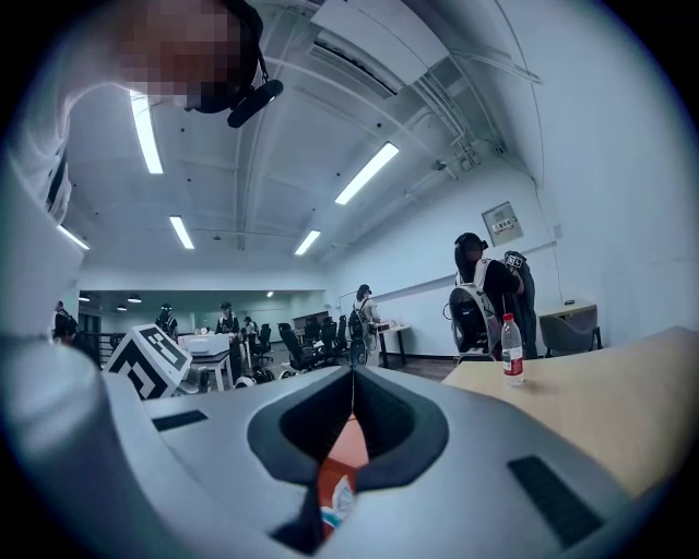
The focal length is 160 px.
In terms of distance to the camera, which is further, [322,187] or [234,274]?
[234,274]

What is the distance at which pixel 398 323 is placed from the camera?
3279mm

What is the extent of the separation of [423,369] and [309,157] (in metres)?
3.83

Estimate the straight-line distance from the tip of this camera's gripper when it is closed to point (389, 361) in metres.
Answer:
3.47

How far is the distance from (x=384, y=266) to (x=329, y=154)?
2.44 m

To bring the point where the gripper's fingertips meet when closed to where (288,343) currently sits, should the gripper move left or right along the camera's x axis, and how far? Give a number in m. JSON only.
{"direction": "left", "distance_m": 1.049}

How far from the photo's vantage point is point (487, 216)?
1.95 metres

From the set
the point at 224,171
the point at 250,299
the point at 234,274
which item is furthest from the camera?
the point at 250,299

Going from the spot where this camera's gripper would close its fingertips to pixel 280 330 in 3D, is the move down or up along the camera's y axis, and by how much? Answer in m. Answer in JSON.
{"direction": "down", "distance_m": 0.759}

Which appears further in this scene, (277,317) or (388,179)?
(277,317)

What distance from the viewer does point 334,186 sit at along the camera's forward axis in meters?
2.79

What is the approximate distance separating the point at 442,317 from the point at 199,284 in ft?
18.74

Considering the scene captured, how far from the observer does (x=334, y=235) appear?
4.35m

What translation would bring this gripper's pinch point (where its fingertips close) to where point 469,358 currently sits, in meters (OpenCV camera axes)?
(0.771, 0.451, 0.792)

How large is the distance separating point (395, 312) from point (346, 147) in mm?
3175

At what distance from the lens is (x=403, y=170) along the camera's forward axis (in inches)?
95.63

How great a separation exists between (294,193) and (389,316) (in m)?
3.22

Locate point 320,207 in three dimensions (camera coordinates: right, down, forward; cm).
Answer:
(-70.0, -160.0, 333.2)

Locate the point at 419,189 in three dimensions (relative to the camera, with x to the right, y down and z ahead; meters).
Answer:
(1.211, -1.686, 2.639)

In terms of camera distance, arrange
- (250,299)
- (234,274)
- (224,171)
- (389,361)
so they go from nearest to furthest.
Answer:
1. (224,171)
2. (389,361)
3. (234,274)
4. (250,299)

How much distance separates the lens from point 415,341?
306.6cm

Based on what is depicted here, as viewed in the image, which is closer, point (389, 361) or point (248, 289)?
point (389, 361)

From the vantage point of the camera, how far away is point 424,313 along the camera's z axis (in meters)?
2.94

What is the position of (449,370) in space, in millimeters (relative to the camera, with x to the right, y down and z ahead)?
(1464, 1347, 2125)

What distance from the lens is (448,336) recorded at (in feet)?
8.39

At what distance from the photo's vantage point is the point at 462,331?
1015mm

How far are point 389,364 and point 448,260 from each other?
2.22 meters
